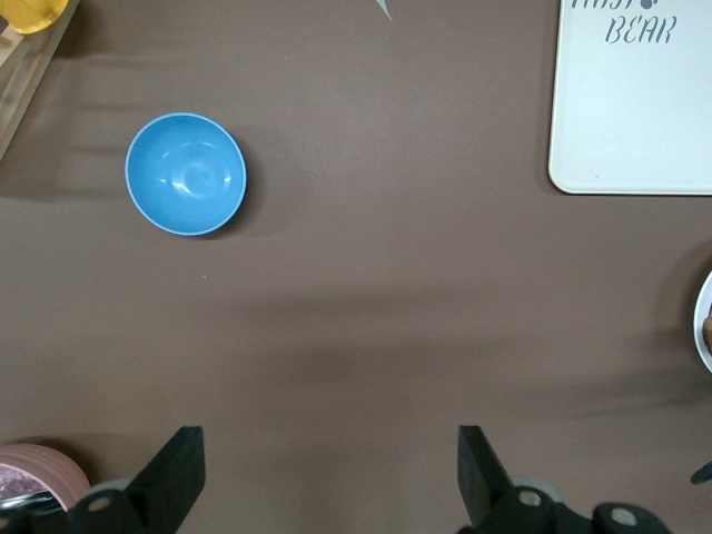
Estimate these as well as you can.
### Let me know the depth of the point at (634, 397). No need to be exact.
59 cm

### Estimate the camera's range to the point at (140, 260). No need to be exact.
54 cm

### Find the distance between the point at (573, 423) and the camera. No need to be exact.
59 cm

